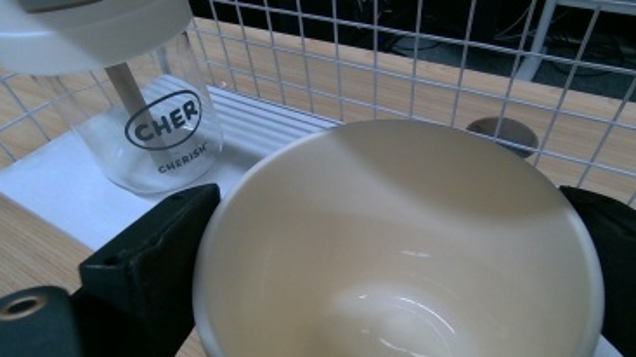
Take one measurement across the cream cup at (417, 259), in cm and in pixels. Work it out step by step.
Real size ≈ 8.0 cm
Opposite edges: (198, 259), (597, 259)
Size in pixels = 597 - 198 = 399 px
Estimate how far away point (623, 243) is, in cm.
7.2
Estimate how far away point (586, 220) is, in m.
0.081
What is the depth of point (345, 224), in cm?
11.3
